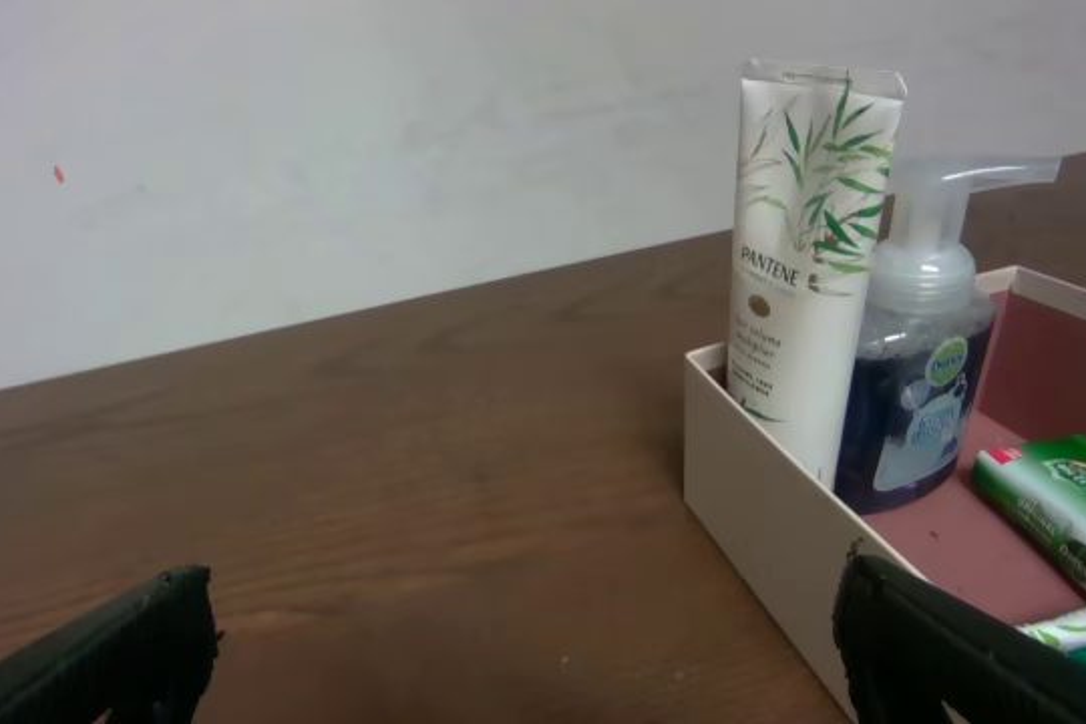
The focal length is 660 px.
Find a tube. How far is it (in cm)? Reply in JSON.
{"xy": [821, 111], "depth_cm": 21.5}
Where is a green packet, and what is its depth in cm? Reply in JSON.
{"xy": [1058, 483], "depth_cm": 28.7}
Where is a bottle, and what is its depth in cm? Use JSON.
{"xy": [930, 314], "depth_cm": 27.2}
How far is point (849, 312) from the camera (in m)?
0.23
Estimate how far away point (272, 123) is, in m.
0.53
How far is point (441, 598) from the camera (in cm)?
31.5
